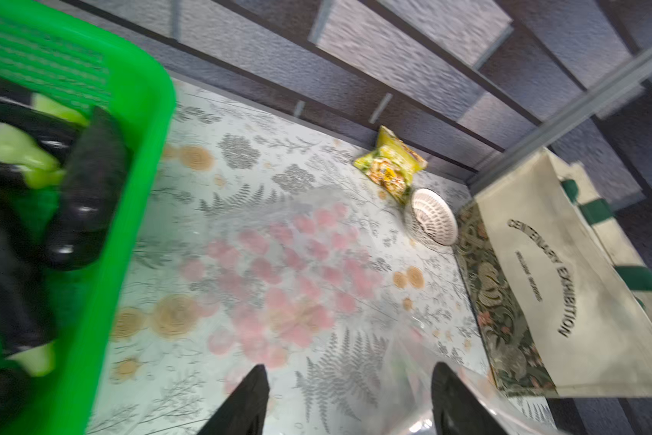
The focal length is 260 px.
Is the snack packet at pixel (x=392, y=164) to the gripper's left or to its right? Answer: Pretty sure it's right.
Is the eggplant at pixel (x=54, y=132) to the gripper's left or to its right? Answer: Pretty sure it's left.
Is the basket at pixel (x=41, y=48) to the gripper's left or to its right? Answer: Pretty sure it's left.
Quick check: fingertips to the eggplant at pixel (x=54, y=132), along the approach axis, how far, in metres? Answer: 0.183 metres ahead.
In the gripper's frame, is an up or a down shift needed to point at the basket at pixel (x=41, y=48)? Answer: The gripper should go up.
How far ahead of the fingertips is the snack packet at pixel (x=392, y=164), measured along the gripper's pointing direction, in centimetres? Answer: 42.9 centimetres forward.
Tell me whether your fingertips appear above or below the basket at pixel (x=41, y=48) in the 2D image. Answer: The fingertips appear below the basket at pixel (x=41, y=48) in the 2D image.
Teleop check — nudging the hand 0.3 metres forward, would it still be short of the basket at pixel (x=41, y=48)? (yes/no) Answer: No.
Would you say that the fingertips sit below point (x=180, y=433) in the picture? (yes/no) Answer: No.
